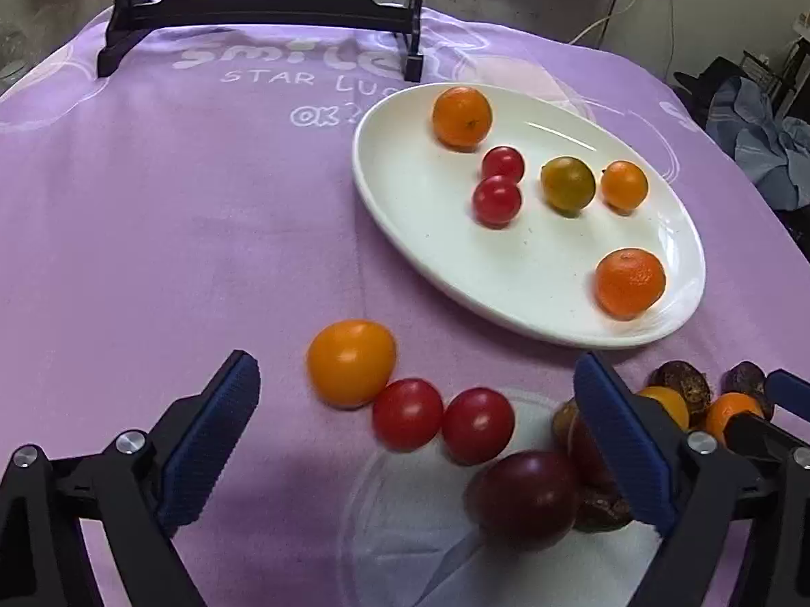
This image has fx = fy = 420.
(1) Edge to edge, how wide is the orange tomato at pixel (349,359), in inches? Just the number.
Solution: 1.5
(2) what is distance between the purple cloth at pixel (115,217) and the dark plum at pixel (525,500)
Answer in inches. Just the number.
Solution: 10.2
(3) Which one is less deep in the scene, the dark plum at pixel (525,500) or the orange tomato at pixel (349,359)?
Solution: dark plum
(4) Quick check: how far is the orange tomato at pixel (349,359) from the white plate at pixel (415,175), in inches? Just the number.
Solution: 6.1
